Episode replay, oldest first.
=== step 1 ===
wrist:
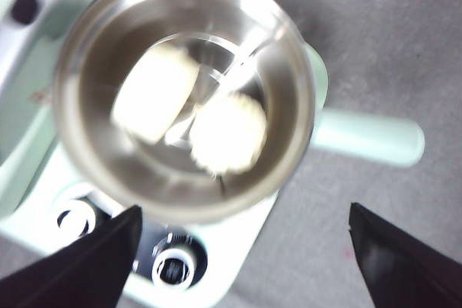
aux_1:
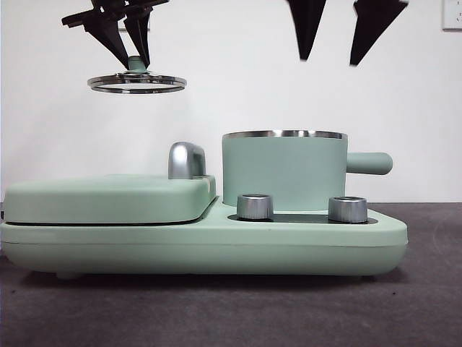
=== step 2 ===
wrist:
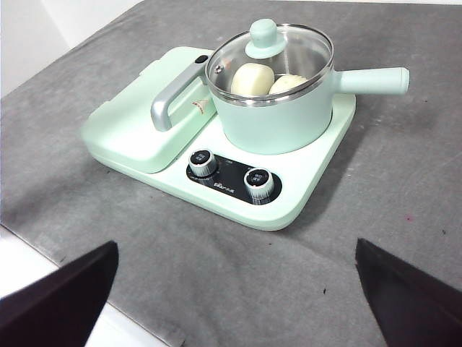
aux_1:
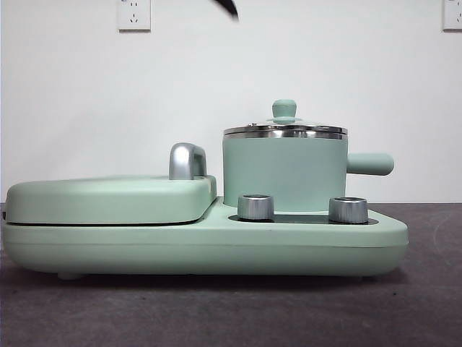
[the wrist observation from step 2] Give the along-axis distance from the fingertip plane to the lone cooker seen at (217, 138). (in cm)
34.5 cm

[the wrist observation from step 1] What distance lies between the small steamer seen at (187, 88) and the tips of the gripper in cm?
12.1 cm

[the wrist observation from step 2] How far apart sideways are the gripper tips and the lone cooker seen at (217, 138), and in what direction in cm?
2.7 cm to the left

